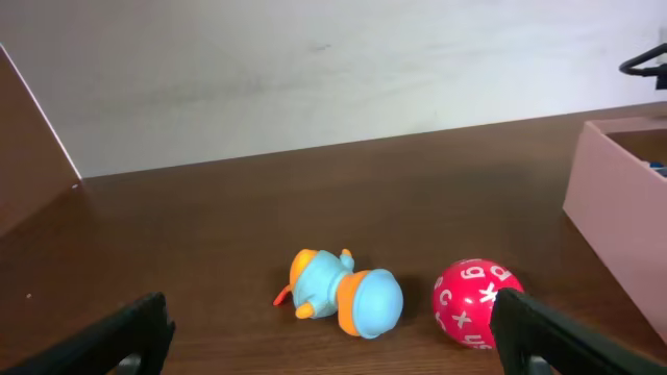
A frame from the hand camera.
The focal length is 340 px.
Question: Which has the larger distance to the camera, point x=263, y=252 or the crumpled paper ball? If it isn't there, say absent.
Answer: absent

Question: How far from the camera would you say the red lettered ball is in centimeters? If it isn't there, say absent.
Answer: 22.8 cm.

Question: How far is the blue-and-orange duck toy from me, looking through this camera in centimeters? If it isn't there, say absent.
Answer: 26.5 cm.

